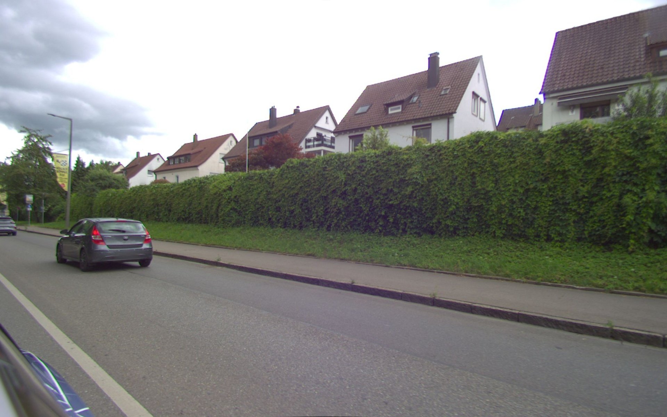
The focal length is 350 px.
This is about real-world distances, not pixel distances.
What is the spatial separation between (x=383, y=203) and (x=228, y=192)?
9.65 metres

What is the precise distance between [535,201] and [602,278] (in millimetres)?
2811

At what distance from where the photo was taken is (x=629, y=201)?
7.75 metres

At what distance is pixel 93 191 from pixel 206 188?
2330 cm

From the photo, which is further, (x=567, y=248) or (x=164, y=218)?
(x=164, y=218)

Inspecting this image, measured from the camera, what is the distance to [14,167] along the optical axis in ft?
161

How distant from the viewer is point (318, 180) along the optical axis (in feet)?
47.2

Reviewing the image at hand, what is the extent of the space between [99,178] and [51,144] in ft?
87.5

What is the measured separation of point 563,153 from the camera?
8.96 meters

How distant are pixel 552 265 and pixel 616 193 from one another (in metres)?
2.34

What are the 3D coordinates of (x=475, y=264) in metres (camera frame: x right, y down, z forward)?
(3.67, 1.40, 8.66)

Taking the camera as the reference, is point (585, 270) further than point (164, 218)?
No

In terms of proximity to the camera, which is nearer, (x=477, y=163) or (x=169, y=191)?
(x=477, y=163)

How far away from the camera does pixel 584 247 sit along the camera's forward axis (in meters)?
8.44

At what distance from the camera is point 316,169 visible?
14463 mm

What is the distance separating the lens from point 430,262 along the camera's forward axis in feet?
30.3

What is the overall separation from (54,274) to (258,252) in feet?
21.2

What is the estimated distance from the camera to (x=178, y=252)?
1388 cm

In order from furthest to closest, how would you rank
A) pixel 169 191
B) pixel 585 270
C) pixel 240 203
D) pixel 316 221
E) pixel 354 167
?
pixel 169 191 > pixel 240 203 > pixel 316 221 > pixel 354 167 > pixel 585 270

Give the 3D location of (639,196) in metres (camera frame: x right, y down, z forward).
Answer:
(6.96, -0.23, 7.75)

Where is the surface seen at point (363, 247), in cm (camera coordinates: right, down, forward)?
(117, 128, 1147)

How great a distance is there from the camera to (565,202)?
8833 millimetres

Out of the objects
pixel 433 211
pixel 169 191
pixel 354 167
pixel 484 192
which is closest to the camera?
pixel 484 192
